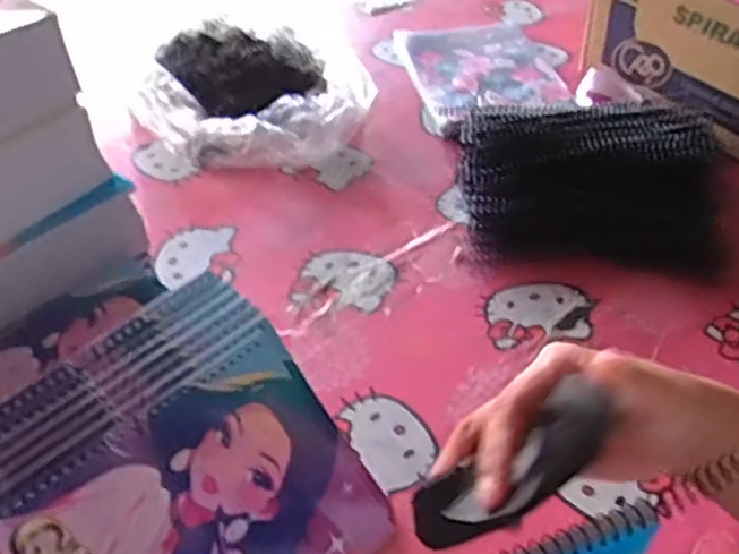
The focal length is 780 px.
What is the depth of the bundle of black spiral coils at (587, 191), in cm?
67.7
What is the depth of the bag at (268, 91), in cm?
81.6
